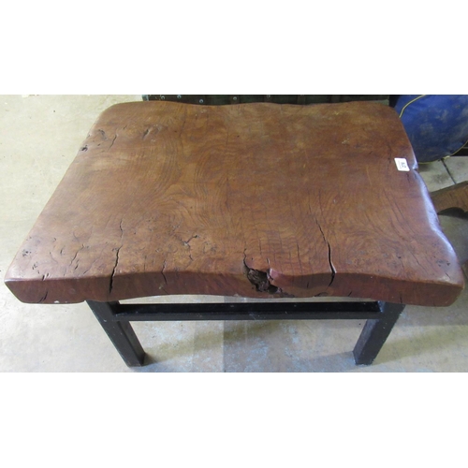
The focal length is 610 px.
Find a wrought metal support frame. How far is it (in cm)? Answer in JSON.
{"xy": [247, 312], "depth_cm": 138.3}
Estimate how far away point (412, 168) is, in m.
1.362
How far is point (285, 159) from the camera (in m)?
1.400
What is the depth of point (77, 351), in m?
1.588
